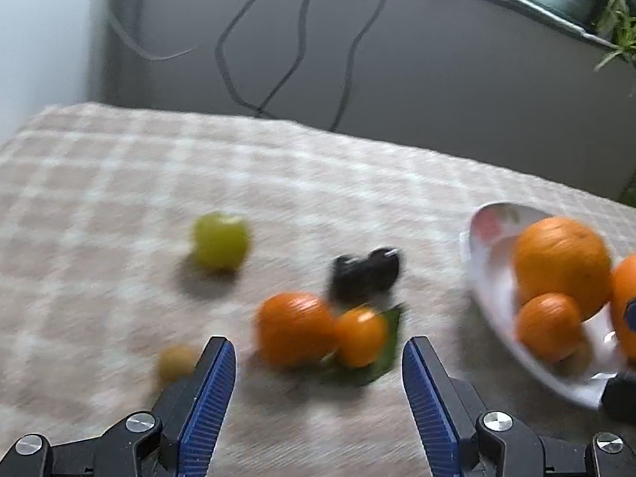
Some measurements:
From this vantage point, how far off is the small orange tomato? Tell me briefly.
Its depth is about 18.1 centimetres.
Before the grasp: does the small orange tomato fit within a 1 centimetre grip aperture? (yes/no)
No.
Guess how far the floral white plate is from the lens. Tell me briefly.
Roughly 18.9 centimetres.
